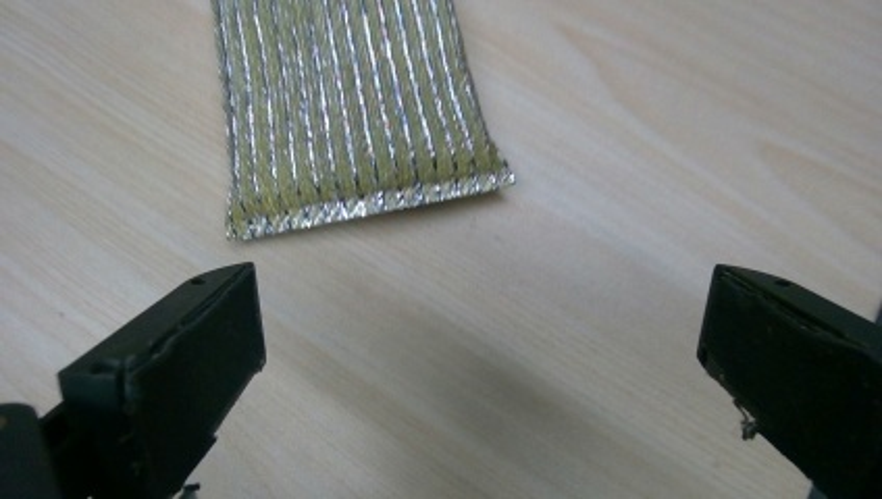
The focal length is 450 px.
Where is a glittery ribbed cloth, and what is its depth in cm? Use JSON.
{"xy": [358, 140], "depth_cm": 16.6}
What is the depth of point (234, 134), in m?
0.168
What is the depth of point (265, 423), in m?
0.144
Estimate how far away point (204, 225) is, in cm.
16.0
